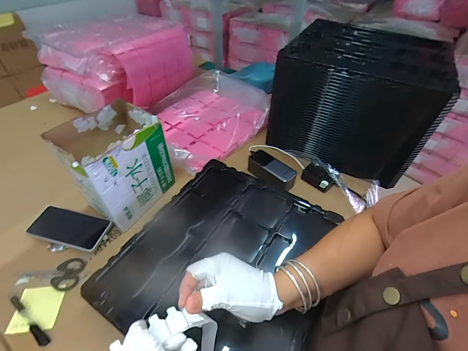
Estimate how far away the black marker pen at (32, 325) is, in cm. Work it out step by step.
Edge pixels: (14, 295), (46, 345)
True span parallel to the image plane ~ 10.6 cm
Apparent span = sqrt((46 - 14)**2 + (345 - 295)**2) = 59 px
Focal length ~ 250 px
Distance from the camera = focal length * true span / apparent span = 250 * 10.6 / 59 = 44.9 cm
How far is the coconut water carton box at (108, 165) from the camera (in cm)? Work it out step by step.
Edge pixels: (59, 124), (131, 226)
True span parallel to the image plane ~ 28.5 cm
Apparent span = sqrt((131 - 59)**2 + (226 - 124)**2) = 125 px
Distance from the camera = focal length * true span / apparent span = 250 * 28.5 / 125 = 57.0 cm
